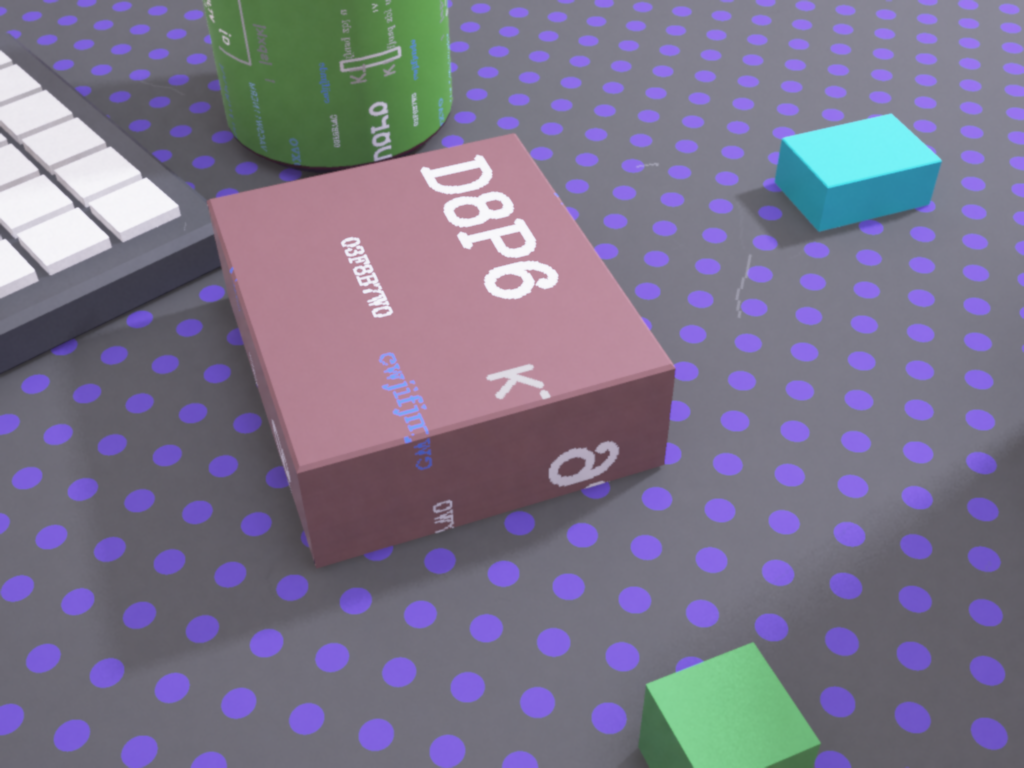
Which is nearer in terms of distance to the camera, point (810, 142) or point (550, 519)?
point (550, 519)

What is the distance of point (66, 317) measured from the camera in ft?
0.93

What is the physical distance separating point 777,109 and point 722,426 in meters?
0.13

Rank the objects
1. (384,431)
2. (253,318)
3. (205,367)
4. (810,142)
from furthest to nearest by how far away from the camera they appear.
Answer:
(810,142)
(205,367)
(253,318)
(384,431)

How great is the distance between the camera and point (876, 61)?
0.38m

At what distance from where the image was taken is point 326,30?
30.5cm

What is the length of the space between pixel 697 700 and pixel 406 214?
0.13 metres

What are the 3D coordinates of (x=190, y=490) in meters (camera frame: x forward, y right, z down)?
(0.257, -0.068, 0.023)

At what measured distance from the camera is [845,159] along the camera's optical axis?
31.6cm

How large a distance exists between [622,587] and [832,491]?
0.05 meters

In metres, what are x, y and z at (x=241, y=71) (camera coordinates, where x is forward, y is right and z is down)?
(0.320, -0.071, -0.083)

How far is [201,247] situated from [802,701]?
0.583ft

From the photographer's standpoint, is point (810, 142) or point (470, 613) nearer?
point (470, 613)

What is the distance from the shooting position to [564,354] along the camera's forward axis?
24.2 cm

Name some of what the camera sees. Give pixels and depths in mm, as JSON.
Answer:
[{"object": "box", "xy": [436, 344], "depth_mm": 244}]

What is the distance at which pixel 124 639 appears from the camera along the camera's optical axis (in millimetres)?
231

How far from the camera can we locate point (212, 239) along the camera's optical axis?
0.30 metres

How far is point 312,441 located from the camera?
0.23m
